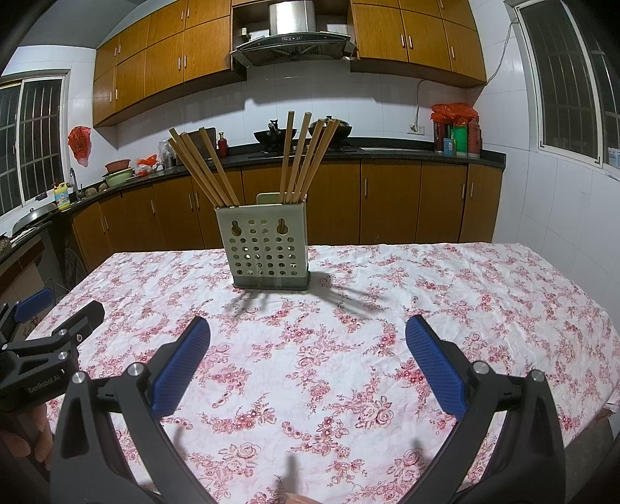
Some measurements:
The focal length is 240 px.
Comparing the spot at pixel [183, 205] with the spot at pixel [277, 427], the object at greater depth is the spot at pixel [183, 205].
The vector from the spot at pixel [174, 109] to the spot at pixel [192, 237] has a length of 4.4 feet.
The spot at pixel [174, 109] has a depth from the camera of 5.6 feet.
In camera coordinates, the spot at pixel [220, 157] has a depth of 6.0 feet.
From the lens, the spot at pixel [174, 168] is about 5.5 feet away.
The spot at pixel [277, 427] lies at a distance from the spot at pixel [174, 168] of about 6.8 feet.
